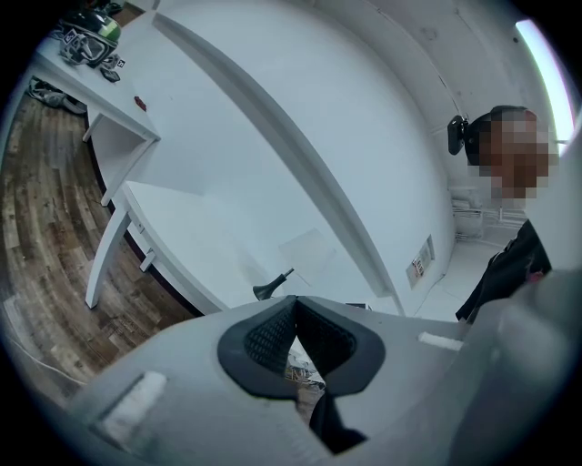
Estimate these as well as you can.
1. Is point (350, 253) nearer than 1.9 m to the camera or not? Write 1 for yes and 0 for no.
1
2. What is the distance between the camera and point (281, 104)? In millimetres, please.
It's about 669 mm away.
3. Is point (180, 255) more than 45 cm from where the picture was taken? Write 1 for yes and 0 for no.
0
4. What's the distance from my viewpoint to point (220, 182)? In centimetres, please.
79.3 cm, roughly.
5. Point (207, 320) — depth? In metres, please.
Approximately 0.064 m.
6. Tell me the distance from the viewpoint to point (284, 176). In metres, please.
The depth is 0.886 m.
